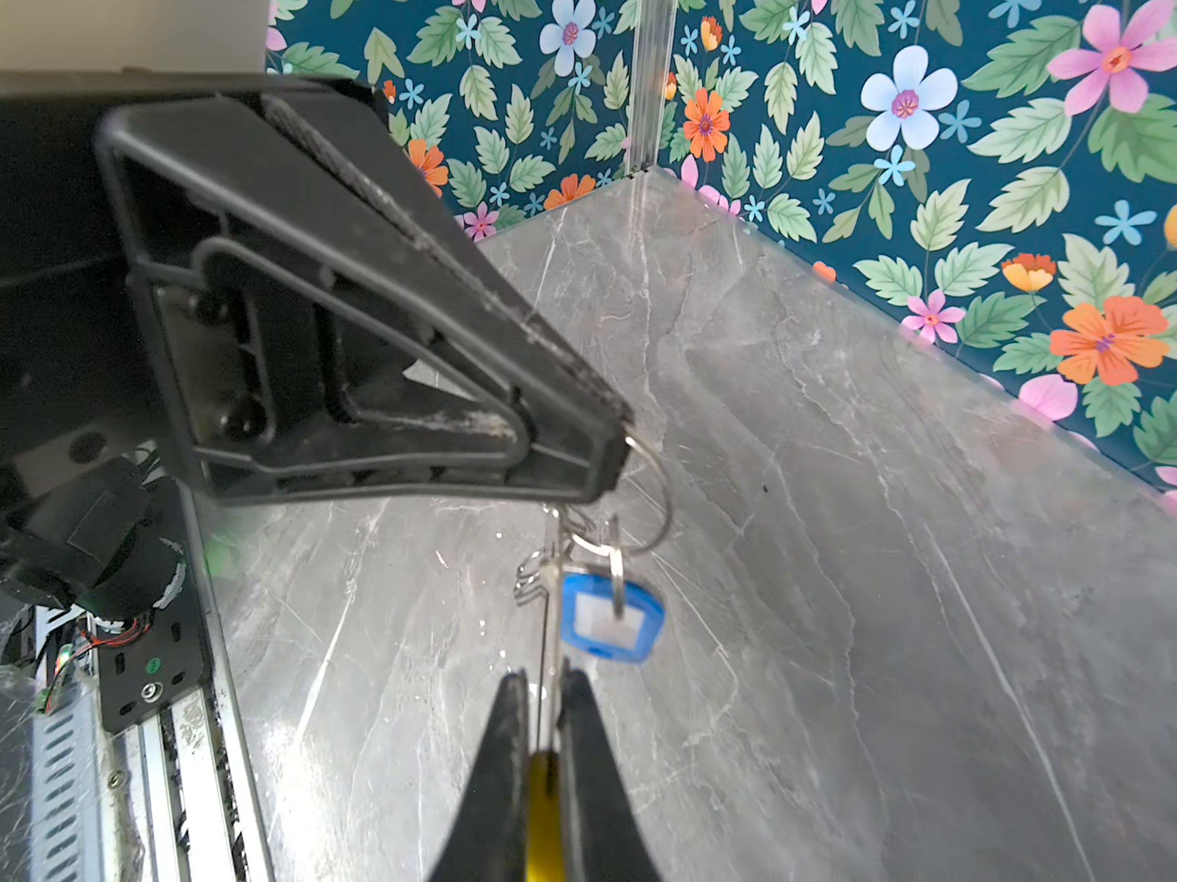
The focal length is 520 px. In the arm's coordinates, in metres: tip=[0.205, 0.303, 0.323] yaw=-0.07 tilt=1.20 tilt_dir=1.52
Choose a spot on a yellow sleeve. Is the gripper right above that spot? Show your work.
Yellow sleeve: at (543, 805)
Where the gripper would land: (563, 840)
Offset right in the image ≈ 0.002 m
Offset up in the image ≈ -0.017 m (measured in the arm's xy plane; from this camera angle, the point appears above the landing spot)
Image right, in the arm's axes = (cos(yaw), sin(yaw)) = (cos(-0.07), sin(-0.07)) = (0.998, -0.070)
Image up, in the arm's axes = (-sin(yaw), cos(yaw)) = (0.070, 0.998)
Move = offset right × image right + offset up × image up = 0.002 × (0.998, -0.070) + (-0.017) × (0.070, 0.998) = (0.001, -0.017) m
Target = tip + move = (0.205, 0.303) + (0.001, -0.017) = (0.206, 0.286) m
Distance to move = √(0.001² + (-0.017)²) = 0.017 m
Lined up (within 0.02 m)? 0.017 < 0.02, so yes
